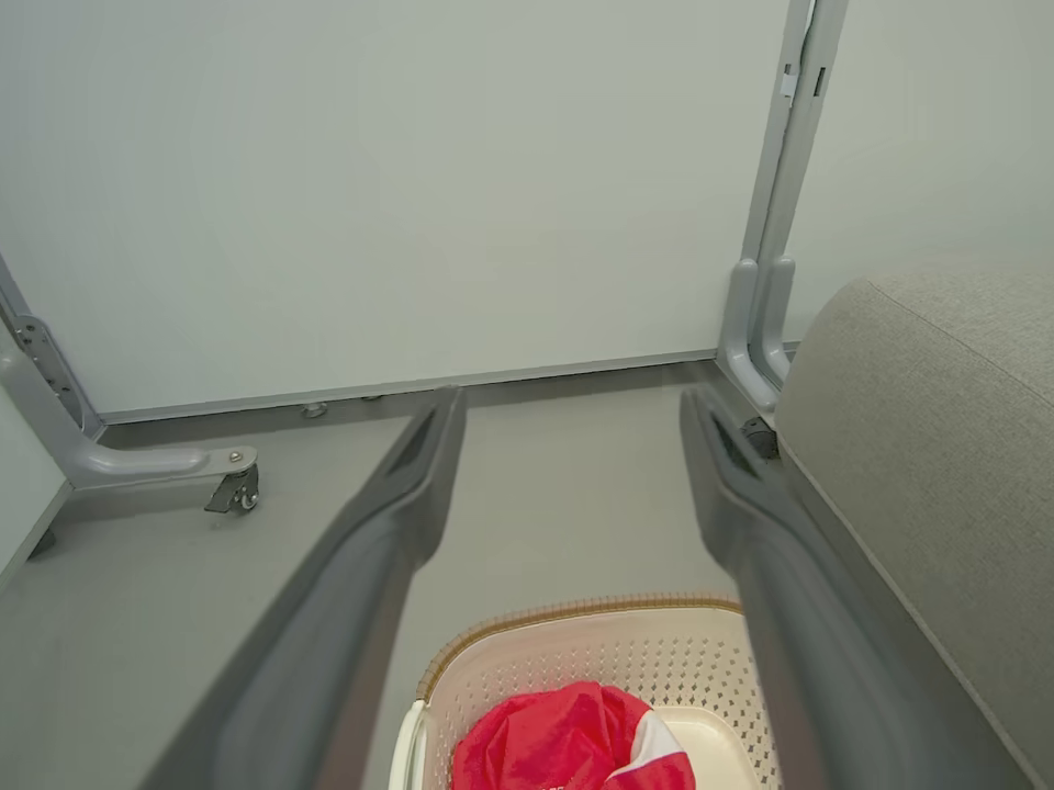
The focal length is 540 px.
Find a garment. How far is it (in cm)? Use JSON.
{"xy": [569, 738], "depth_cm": 41.8}
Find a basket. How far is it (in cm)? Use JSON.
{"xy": [657, 645], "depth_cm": 45.9}
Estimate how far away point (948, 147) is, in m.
0.78
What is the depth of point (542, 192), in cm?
69.5
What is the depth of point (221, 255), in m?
0.65
